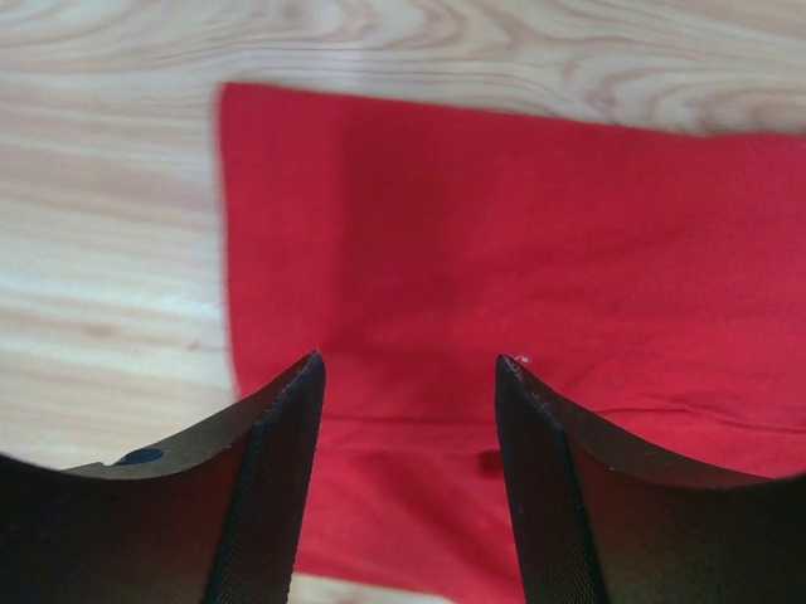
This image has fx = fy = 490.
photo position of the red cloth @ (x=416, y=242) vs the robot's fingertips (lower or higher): Higher
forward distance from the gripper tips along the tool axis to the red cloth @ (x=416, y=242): 2.1 inches
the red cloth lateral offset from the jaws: Right: 0.1 inches
